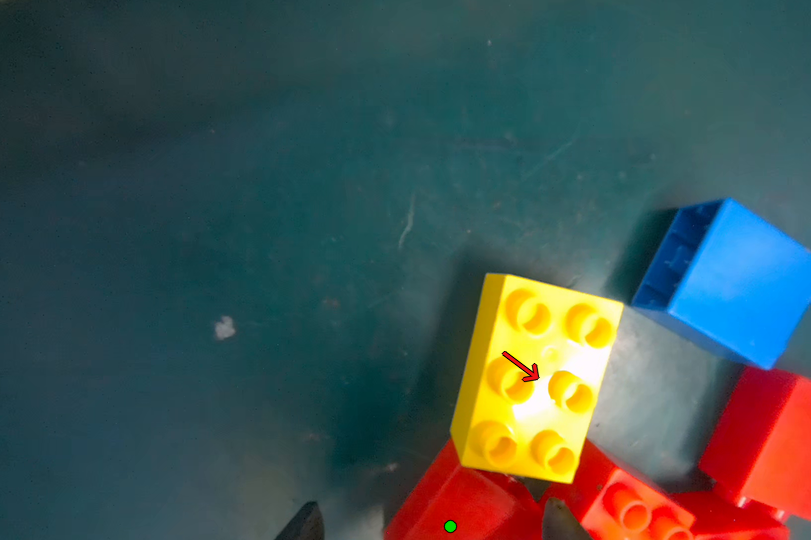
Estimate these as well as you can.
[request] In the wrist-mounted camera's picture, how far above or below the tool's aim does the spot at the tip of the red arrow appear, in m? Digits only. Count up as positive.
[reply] 0.035
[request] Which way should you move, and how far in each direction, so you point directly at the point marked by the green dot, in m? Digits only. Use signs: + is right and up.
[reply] (0.005, -0.003)
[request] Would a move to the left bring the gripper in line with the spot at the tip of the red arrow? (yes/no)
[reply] No.
